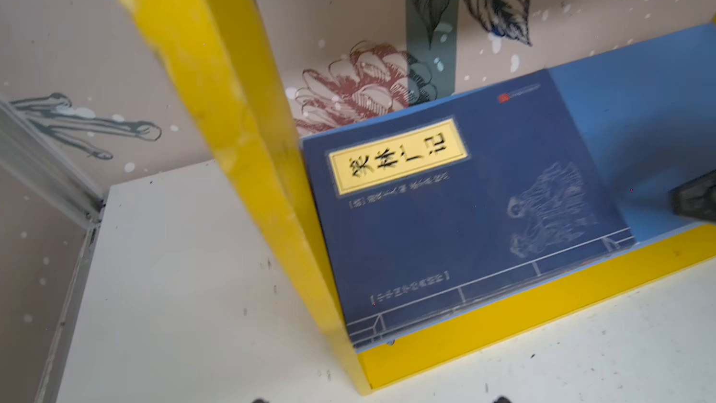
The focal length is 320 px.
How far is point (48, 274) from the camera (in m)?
0.44
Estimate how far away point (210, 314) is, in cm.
38.2
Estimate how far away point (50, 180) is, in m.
0.47
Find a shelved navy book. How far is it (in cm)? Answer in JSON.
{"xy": [464, 200], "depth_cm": 21.2}
